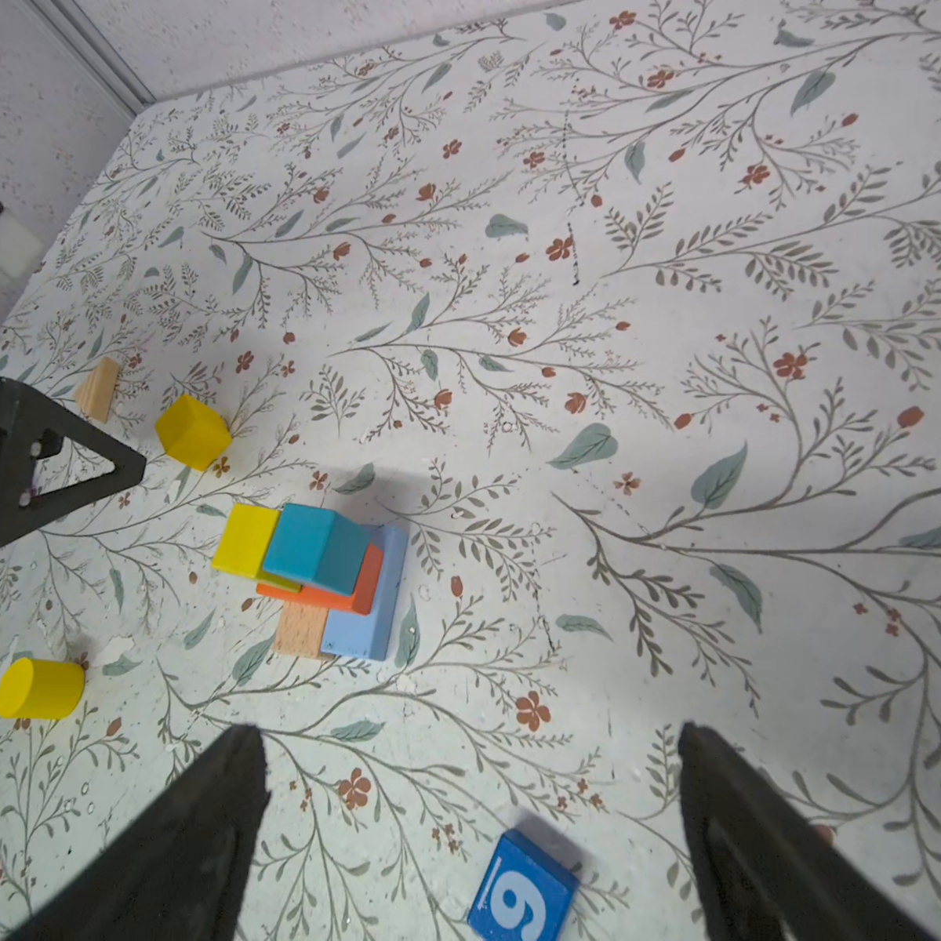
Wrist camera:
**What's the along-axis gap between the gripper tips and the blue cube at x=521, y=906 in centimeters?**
3.6

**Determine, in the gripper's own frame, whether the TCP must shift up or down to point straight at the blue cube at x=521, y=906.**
down

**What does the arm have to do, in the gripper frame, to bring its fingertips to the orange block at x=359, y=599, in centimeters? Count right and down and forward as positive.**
[-4.9, 7.6, 12.8]

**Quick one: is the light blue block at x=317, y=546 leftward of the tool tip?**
yes

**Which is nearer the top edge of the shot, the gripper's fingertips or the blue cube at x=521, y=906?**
the gripper's fingertips

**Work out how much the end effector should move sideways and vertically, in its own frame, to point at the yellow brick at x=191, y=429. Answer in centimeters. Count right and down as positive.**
[-17.3, 4.7]

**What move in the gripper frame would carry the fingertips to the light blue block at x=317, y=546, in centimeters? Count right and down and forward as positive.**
[-6.2, 4.2, 11.9]

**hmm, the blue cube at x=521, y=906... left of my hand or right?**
right

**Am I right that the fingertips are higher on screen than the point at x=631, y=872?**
yes

